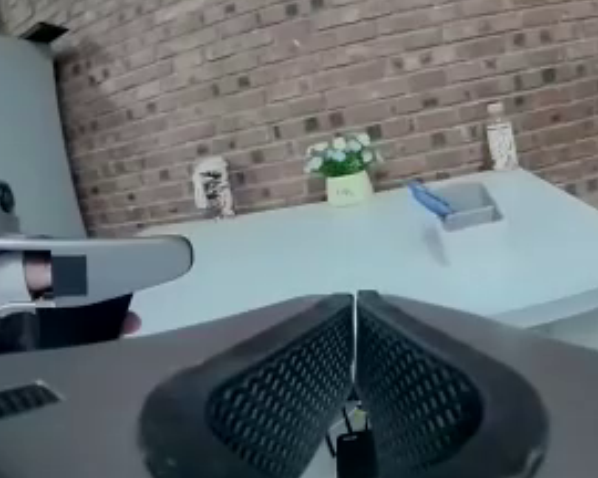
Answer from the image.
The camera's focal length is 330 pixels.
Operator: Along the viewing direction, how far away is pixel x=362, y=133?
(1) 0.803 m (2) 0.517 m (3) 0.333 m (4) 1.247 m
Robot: 1
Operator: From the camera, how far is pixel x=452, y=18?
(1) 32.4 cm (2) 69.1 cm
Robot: 2
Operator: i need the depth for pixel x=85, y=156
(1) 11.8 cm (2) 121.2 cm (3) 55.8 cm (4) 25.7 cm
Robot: 2
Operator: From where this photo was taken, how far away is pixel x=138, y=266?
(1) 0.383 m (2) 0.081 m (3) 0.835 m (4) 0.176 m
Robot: 4
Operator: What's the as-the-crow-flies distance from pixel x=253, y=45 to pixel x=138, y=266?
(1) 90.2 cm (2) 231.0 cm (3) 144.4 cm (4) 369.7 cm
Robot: 1
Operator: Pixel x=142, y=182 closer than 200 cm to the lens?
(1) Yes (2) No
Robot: 1
